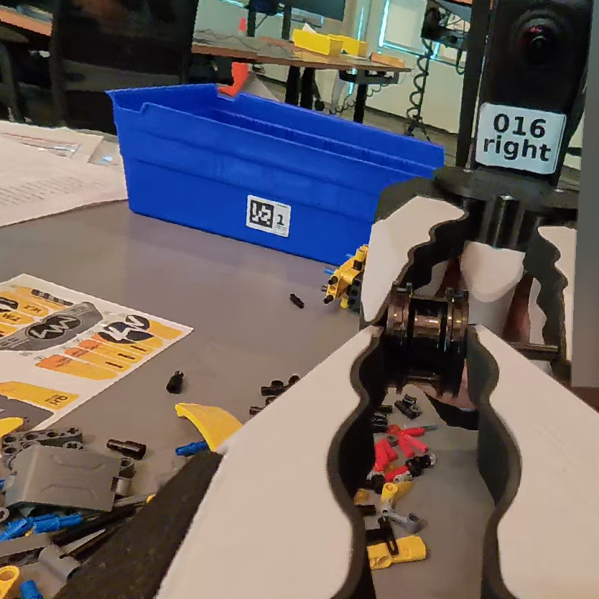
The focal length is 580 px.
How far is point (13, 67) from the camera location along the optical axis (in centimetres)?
221.7

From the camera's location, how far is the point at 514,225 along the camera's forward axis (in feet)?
0.788

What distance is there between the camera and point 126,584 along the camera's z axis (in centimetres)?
7.4

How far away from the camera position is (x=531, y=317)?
23.8 cm

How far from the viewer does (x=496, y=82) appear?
0.839ft

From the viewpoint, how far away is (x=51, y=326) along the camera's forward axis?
40.6 cm

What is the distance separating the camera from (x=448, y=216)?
22.0 centimetres

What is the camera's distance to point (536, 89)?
9.81 inches

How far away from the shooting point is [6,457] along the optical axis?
0.282m
